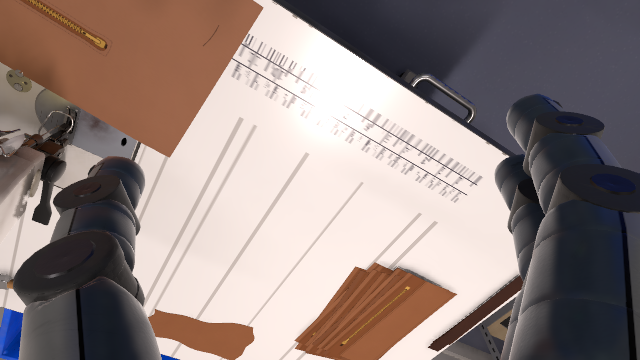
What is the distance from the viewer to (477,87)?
43.31 inches

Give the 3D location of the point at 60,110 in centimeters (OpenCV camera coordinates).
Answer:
(-25.5, -6.8, 33.9)

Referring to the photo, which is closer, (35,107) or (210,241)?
(35,107)

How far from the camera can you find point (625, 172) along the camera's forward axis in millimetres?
71

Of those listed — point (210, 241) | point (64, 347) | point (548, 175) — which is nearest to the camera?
point (64, 347)

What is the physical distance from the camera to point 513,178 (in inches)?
4.70

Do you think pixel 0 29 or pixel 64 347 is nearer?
pixel 64 347

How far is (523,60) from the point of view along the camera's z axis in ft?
3.47

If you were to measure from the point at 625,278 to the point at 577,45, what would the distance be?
51.08 inches

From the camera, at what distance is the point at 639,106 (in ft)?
3.75

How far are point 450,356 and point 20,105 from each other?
1920 millimetres

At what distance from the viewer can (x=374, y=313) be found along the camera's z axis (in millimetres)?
505

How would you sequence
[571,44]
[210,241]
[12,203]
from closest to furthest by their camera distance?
[12,203] < [210,241] < [571,44]

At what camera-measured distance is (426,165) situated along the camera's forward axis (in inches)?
15.04

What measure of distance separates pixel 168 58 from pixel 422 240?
1.152 feet

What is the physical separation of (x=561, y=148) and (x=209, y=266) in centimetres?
44.5

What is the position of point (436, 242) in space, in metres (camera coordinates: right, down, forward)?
(0.149, 0.080, 0.443)

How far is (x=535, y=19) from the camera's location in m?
1.00

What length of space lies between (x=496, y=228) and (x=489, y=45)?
2.658 feet

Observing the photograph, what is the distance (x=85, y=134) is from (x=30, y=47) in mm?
87

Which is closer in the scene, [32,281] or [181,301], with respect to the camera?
[32,281]

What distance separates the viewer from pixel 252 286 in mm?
481

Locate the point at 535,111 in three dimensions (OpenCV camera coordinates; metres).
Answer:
(0.066, -0.021, 0.106)
